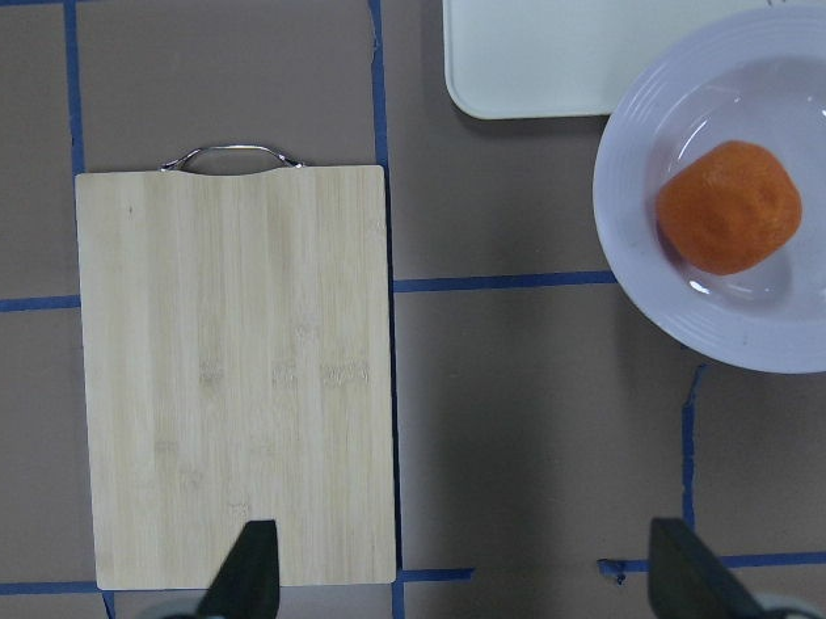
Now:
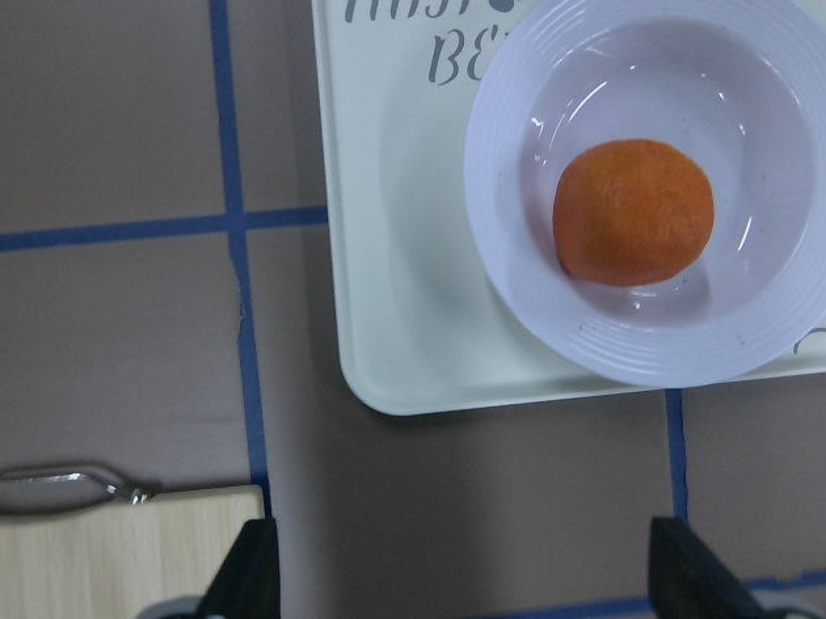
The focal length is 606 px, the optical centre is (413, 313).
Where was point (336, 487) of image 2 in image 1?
[433, 171]
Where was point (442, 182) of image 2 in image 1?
out of view
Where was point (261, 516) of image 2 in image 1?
[382, 185]
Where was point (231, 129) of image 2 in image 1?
out of view
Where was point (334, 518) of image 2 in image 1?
[431, 192]
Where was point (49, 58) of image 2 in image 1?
out of view
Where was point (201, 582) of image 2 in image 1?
[341, 222]
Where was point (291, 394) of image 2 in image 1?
[407, 104]
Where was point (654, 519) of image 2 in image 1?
on the gripper
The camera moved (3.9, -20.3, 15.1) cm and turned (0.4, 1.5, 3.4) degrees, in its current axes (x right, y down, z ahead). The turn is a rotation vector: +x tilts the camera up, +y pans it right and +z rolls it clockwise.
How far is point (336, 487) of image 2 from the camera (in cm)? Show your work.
Same point in image 1: (433, 171)
Lens distortion: small
Corrected for the turn = (433, 171) rotated by (-0.4, -1.5, -3.4) degrees = (409, 175)
Shift in y = 175 - 487 = -312 px
Pixels from centre = 175 - 313 = -138 px
Depth = (focal length * move down - pixels from centre * move ahead) / shift = (606 * (-20.3) - (-138) * 15.1) / (-312) = (-12301.8 - (-2083.8)) / (-312) = -10218 / (-312) = 32.8 cm
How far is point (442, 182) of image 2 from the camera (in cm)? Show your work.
Same point in image 1: out of view, so can't triangulate
Depth by eye ≈ 32.6 cm
